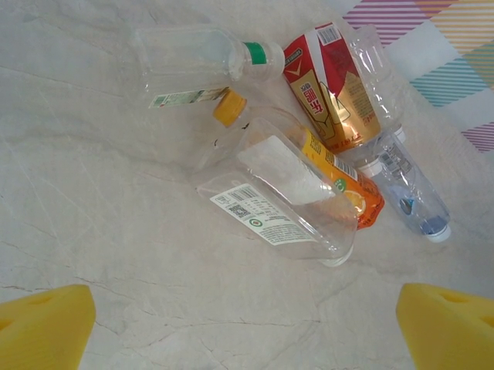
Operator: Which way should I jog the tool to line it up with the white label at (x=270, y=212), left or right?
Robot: right
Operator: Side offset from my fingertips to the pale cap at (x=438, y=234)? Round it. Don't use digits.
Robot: right by twenty-seven centimetres
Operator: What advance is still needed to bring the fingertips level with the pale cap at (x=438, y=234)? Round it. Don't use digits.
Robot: twenty-eight centimetres
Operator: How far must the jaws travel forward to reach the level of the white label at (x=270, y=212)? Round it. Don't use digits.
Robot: fifteen centimetres
